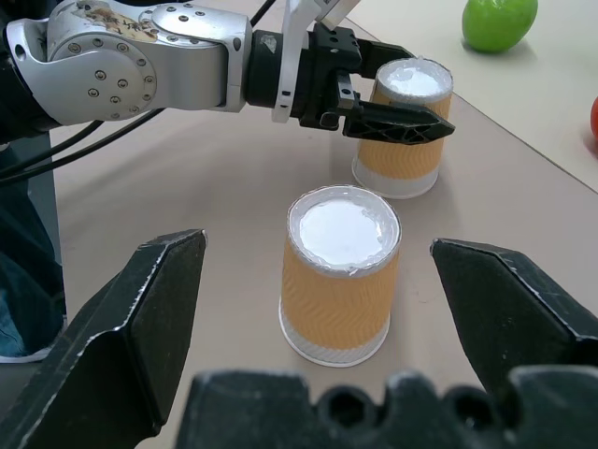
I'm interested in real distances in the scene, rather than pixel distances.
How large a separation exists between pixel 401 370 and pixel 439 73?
205 millimetres

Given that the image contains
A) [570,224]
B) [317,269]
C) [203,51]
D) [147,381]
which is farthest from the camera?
[570,224]

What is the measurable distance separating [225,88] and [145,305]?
0.702 feet

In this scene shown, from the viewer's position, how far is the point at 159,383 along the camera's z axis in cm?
6.7

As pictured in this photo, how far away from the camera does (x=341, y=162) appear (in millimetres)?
338

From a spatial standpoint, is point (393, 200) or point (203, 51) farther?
point (393, 200)

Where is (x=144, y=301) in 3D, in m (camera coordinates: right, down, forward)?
(-0.025, 0.013, 0.063)

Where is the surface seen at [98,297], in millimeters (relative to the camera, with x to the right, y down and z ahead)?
(-34, 13, 64)

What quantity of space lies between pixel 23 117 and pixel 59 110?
2.2 cm

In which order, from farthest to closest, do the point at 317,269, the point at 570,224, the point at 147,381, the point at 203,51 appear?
the point at 570,224
the point at 203,51
the point at 317,269
the point at 147,381

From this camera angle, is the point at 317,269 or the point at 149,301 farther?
the point at 317,269

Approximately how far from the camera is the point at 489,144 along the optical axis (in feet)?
1.15

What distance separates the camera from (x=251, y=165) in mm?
339

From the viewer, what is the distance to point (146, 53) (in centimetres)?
21.5

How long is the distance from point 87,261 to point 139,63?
0.15 metres

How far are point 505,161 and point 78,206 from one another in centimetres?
37.9

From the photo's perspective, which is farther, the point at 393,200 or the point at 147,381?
the point at 393,200

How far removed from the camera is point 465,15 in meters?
0.43

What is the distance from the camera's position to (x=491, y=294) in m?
0.08

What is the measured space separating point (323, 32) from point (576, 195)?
9.75 inches

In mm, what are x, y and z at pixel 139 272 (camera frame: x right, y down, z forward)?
(-29, 9, 69)

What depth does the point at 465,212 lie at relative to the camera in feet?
0.97

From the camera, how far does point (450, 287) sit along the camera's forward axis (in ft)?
0.31
